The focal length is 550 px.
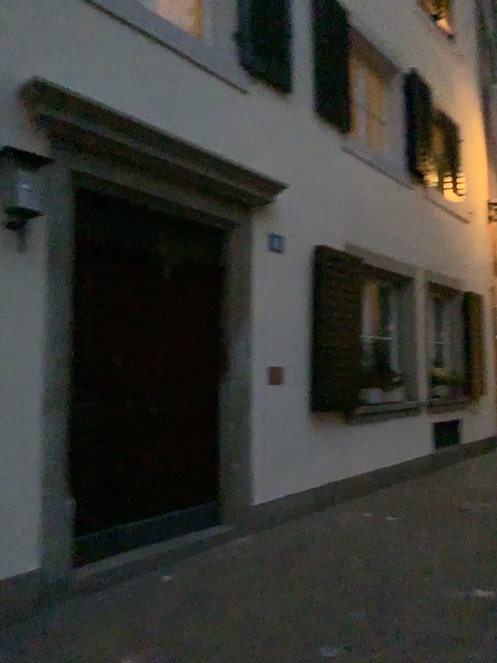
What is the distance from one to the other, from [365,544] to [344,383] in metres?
1.37

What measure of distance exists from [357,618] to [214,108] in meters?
3.52

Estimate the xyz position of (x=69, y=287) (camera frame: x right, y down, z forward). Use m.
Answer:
(-1.05, -0.22, 3.27)

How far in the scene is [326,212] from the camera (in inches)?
196

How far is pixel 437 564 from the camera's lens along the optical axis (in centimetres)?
367

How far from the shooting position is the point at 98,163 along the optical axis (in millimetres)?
3301

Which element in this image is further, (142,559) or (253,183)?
(253,183)

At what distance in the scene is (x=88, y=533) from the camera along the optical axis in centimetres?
335

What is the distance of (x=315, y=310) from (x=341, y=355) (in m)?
0.45

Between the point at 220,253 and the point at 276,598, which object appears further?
the point at 220,253

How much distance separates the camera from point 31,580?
2.90 metres

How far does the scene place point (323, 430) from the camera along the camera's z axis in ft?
16.3

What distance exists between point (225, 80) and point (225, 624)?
3702 millimetres

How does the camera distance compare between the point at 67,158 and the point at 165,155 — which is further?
the point at 165,155

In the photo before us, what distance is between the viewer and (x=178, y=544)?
3.77m

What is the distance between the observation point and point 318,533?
426 centimetres

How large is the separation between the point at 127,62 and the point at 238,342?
2.10m

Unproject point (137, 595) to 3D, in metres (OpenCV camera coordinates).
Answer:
(-0.62, 1.52, 3.10)

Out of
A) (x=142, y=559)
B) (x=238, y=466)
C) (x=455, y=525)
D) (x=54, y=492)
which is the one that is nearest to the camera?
(x=54, y=492)

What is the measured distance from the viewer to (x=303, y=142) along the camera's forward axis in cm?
488

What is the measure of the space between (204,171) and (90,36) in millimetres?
1072

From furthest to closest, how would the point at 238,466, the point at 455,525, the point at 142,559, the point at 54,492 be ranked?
the point at 455,525
the point at 238,466
the point at 142,559
the point at 54,492

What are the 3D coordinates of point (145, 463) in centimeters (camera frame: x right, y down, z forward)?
(-70, 95, 376)
